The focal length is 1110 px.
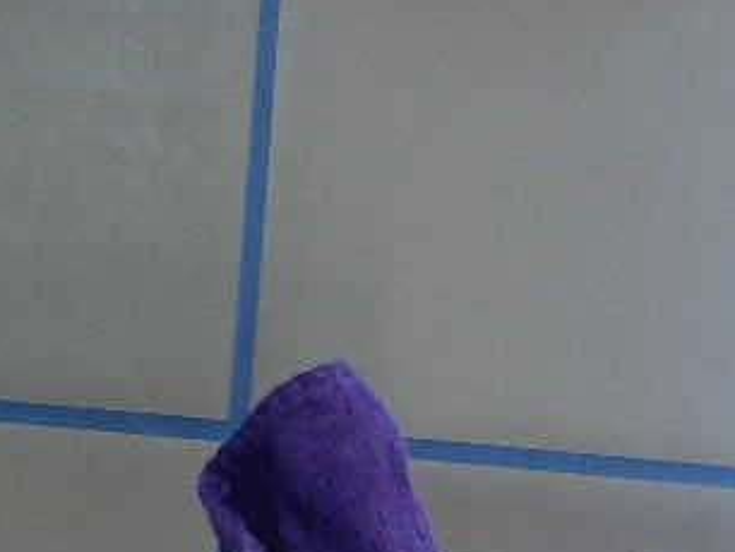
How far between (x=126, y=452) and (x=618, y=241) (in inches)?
10.47

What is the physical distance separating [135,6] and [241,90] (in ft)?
0.22

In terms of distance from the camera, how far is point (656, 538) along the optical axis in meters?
0.53

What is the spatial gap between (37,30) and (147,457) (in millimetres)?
215

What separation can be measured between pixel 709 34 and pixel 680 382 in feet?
0.63

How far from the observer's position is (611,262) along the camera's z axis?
0.57m

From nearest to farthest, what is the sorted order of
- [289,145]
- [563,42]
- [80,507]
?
[80,507] → [289,145] → [563,42]

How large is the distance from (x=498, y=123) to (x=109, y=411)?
24.4cm

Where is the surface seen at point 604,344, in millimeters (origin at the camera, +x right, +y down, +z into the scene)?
(114, 34, 557)

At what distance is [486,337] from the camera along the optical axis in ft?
1.78

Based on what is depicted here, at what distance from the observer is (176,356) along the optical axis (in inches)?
19.78

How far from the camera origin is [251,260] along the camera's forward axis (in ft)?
1.72

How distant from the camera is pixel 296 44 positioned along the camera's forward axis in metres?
0.57

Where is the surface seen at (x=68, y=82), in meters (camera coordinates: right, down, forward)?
(-0.143, -0.093, 0.530)

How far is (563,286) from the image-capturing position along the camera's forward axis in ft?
1.84

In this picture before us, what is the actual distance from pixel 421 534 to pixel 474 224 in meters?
0.38

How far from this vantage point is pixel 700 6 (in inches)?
24.81

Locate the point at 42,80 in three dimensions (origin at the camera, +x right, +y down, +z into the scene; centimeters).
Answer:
(-15.6, -9.4, 52.7)

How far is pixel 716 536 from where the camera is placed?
53.9 cm

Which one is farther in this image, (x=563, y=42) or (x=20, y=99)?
(x=563, y=42)

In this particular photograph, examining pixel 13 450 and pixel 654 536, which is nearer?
pixel 13 450

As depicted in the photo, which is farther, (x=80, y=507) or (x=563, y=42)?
(x=563, y=42)

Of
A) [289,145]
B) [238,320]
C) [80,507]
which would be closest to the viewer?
[80,507]
